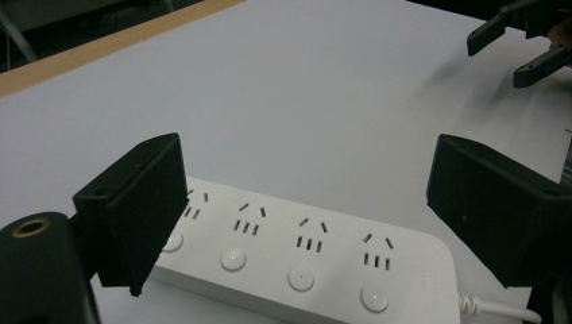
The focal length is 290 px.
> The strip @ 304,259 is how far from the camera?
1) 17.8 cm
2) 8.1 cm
1)
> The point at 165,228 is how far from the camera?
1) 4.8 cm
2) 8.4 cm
2)
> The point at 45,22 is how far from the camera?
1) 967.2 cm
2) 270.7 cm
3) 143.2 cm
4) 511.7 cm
3)
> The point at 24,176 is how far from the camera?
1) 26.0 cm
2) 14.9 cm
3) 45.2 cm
1)
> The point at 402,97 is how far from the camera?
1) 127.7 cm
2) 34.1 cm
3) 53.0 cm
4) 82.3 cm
2)
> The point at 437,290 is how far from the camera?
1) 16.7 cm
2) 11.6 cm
1)
